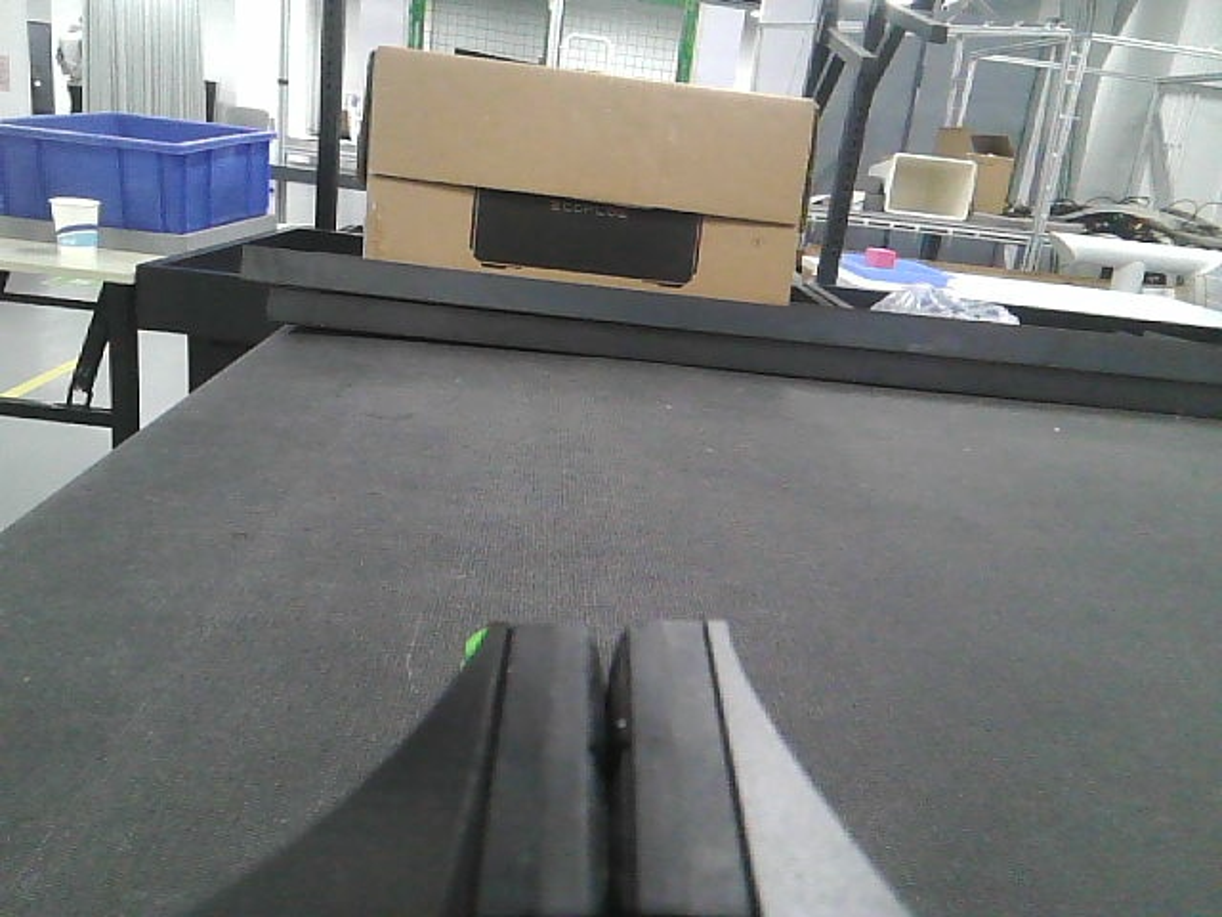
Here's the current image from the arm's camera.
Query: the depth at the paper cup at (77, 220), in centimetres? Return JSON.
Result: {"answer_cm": 131.5}
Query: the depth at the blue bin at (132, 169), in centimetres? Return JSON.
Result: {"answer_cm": 136.9}
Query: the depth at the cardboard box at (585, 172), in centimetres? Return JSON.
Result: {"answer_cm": 94.2}
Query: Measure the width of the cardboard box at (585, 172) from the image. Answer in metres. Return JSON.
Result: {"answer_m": 0.208}
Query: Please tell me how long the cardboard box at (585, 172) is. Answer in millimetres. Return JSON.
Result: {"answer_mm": 443}
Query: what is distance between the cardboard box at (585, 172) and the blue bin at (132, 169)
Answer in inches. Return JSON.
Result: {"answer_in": 31.1}
